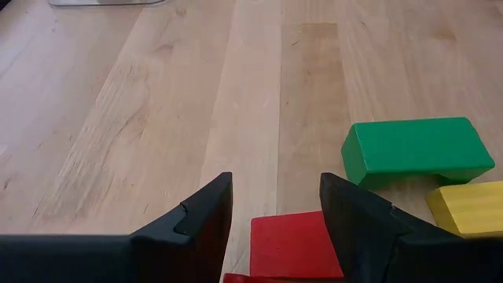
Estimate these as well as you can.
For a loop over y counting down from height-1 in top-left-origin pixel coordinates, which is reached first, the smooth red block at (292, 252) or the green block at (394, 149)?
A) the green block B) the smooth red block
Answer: B
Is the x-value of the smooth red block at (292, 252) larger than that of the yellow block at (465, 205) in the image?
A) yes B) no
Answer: B
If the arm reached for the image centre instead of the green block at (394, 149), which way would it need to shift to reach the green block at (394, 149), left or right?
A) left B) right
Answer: B
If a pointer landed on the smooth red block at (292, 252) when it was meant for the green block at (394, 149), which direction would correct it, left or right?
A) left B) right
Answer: B
